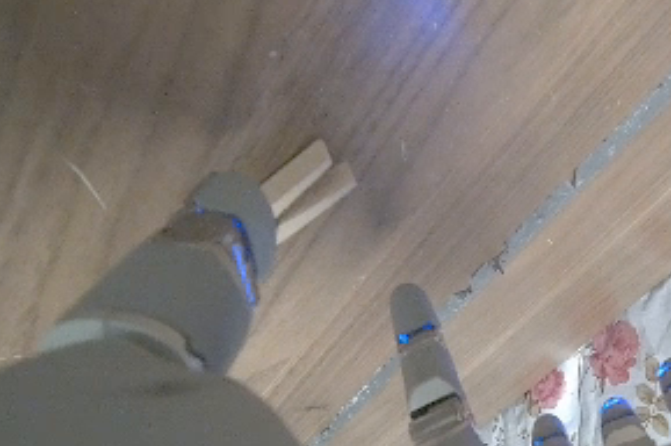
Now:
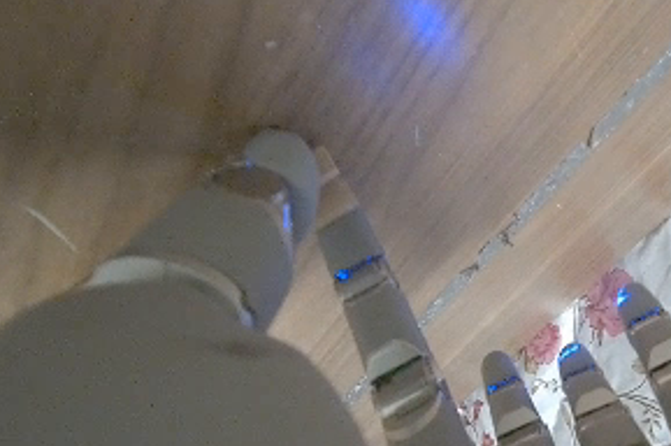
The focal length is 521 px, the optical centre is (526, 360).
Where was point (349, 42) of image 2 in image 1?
[339, 60]
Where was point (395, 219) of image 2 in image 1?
[387, 227]
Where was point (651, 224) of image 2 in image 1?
[654, 278]
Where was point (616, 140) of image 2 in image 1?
[602, 184]
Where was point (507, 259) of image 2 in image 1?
[502, 288]
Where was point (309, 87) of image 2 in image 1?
[306, 93]
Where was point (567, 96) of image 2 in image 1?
[546, 133]
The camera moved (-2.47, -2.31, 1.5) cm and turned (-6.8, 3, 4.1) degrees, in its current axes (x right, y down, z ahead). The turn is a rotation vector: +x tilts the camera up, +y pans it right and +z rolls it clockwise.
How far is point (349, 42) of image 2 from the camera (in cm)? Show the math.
Same point in image 1: (339, 60)
Lens distortion: small, but non-square pixels can throw off triangulation
Depth by eye: about 11.3 cm
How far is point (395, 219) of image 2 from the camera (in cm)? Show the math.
Same point in image 1: (387, 227)
Lens distortion: small, but non-square pixels can throw off triangulation
Depth by eye: about 18.5 cm
